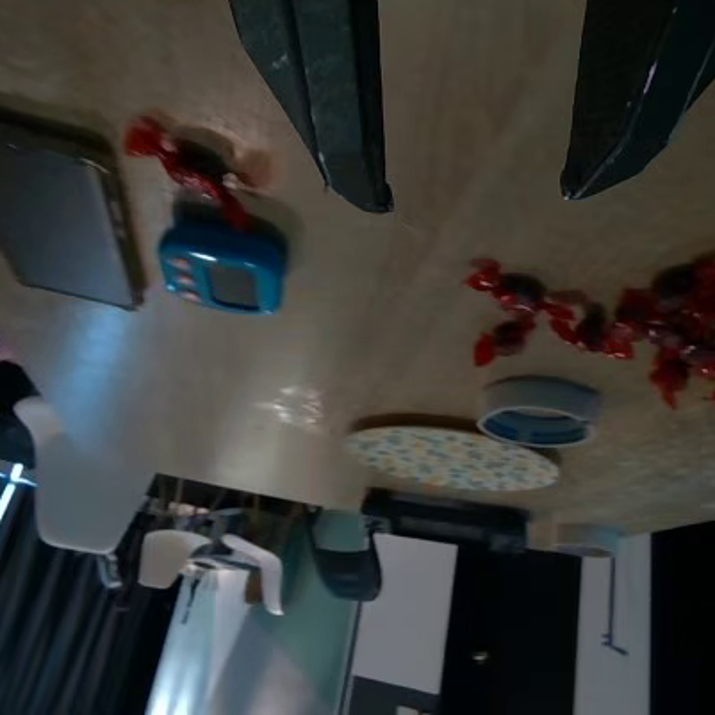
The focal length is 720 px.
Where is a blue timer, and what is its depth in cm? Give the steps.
Location: (220, 268)
Edges: (159, 254), (281, 278)
Apparent size = sqrt((281 - 159)^2 + (278 - 254)^2) = 124 px
Physical size ≈ 5.6 cm
Distance = focal length * physical size / apparent size = 720 * 5.6 / 124 = 32.5 cm
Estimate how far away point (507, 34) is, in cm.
20.8
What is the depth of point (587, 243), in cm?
30.2
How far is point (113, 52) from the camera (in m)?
0.244
